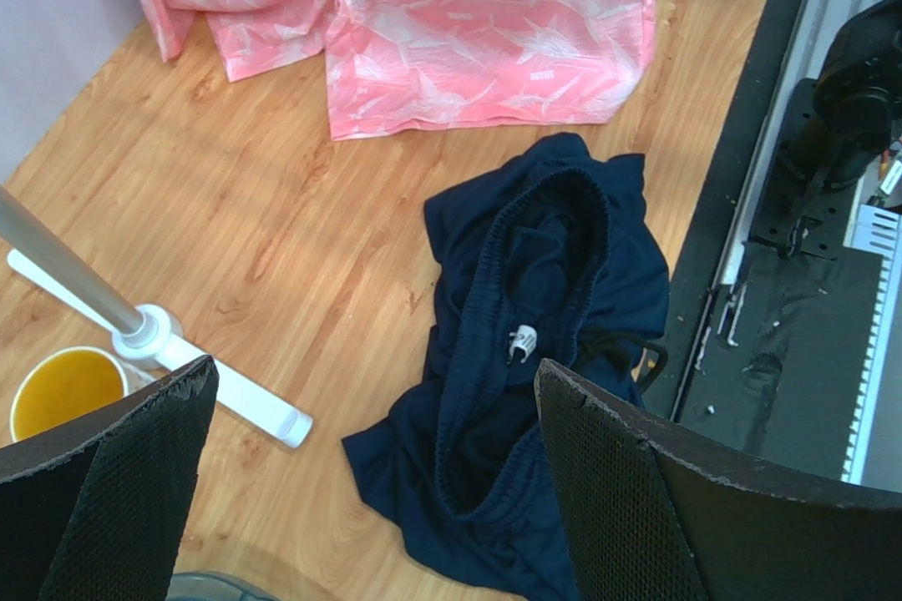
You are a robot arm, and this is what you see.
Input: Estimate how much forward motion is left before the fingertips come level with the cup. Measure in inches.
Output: That'd be 5.4in.
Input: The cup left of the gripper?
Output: Yes.
